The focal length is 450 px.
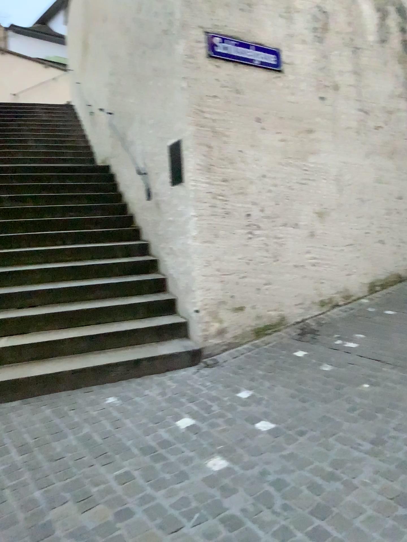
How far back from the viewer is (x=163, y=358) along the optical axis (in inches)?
147

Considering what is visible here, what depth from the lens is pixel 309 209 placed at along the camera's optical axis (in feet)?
15.0

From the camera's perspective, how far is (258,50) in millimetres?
4160

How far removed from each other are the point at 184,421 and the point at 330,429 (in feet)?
2.89

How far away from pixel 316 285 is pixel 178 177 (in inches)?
70.4

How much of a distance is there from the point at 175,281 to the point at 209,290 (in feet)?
2.37

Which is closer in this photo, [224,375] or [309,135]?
[224,375]

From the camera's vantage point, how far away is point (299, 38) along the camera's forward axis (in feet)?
14.9

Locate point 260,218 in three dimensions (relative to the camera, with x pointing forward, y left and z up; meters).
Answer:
(4.19, -0.54, 0.44)

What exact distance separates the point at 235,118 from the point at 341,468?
2.96m

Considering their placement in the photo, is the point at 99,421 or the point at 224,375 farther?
the point at 224,375

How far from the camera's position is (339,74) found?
4.84m

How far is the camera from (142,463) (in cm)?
237

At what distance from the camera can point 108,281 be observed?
4.59 meters

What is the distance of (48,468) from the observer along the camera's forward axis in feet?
7.77

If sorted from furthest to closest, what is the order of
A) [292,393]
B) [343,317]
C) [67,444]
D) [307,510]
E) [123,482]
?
[343,317] > [292,393] > [67,444] > [123,482] > [307,510]

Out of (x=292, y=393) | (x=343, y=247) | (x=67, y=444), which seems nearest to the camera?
(x=67, y=444)

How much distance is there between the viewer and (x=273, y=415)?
282 cm

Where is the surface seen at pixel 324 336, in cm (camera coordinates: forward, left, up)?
(411, -111, -66)

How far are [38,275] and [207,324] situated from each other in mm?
1935

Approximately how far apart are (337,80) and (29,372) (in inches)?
165

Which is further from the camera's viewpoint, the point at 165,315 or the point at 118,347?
the point at 165,315

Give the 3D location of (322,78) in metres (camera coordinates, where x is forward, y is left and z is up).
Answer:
(4.70, -1.25, 1.96)
